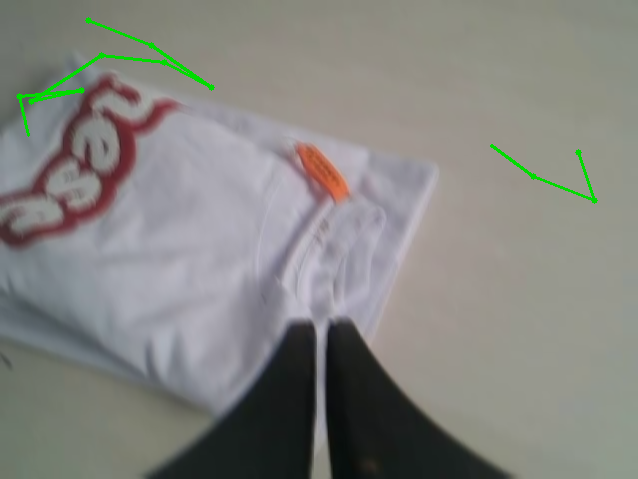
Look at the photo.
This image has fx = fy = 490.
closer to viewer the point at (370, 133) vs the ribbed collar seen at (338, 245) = The ribbed collar seen at (338, 245).
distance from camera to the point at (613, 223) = 34.6 centimetres.
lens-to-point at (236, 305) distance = 32.0 centimetres.
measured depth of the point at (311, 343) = 10.4 centimetres.
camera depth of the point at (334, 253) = 33.5 centimetres.
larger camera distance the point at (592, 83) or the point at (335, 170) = The point at (592, 83).
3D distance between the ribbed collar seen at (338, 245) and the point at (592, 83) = 26.4 centimetres.
